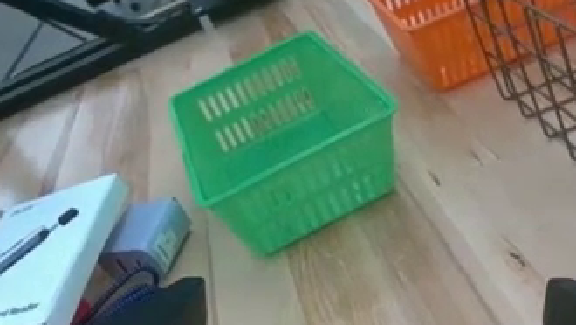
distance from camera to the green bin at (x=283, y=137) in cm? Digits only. 41.6
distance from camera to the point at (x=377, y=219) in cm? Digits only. 30.9
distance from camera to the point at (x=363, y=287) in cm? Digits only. 27.2
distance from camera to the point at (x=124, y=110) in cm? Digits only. 58.4
